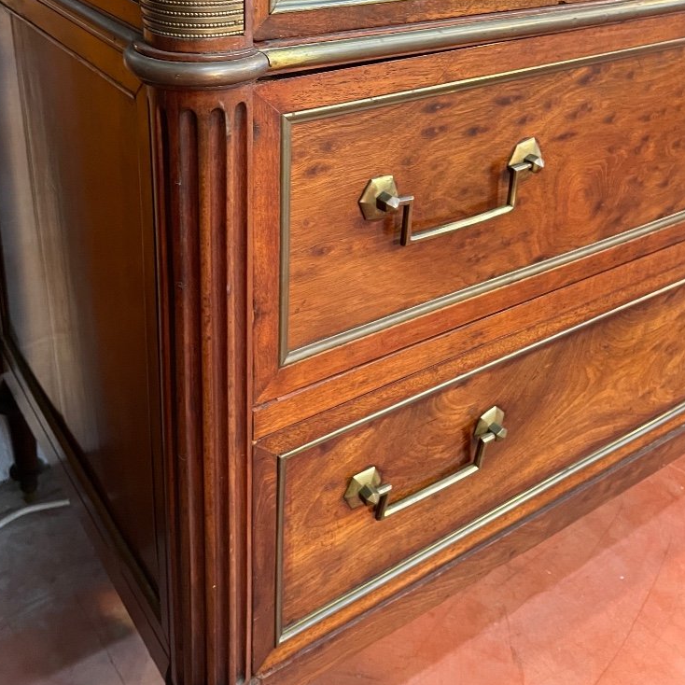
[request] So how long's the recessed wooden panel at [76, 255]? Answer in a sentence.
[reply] It comes to about 52.9 cm.
